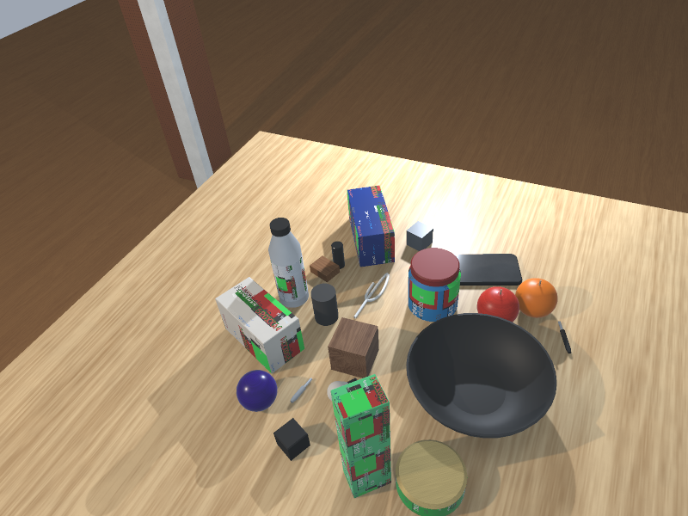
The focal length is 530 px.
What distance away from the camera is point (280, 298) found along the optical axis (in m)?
0.888

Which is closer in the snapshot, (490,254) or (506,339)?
(506,339)

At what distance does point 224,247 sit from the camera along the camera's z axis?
39.89 inches

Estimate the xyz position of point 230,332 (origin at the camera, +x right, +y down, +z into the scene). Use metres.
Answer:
(-0.183, 0.120, 0.857)

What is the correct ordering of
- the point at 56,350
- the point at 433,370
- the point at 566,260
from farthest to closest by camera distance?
the point at 566,260 > the point at 56,350 > the point at 433,370

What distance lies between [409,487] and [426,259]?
33.0cm

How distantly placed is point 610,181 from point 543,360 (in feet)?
6.825

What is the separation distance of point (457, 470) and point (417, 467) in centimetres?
4.7

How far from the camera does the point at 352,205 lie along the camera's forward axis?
0.964m

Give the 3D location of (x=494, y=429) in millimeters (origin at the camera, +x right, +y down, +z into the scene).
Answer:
(195, 222, 689)

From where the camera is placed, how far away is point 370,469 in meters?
0.618

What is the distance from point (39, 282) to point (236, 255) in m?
1.683

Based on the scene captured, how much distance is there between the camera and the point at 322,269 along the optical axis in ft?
3.037

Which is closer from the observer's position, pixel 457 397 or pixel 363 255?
pixel 457 397

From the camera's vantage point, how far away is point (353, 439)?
0.559m

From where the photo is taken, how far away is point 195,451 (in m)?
0.715

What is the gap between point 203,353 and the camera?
0.834 meters

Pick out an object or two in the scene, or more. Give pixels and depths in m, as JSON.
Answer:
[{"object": "cylinder", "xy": [324, 304], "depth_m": 0.821}, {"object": "phone", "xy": [489, 269], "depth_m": 0.909}, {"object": "bowl", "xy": [481, 375], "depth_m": 0.764}, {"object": "block", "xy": [291, 439], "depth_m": 0.683}]
